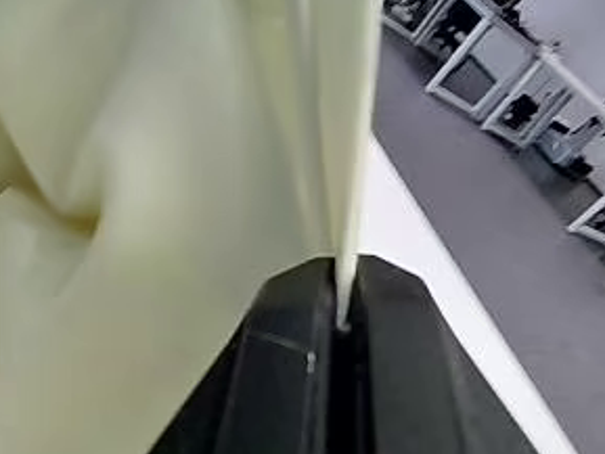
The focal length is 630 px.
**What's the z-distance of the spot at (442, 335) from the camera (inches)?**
2.9 in

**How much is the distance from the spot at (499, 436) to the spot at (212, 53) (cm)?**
9.7 cm

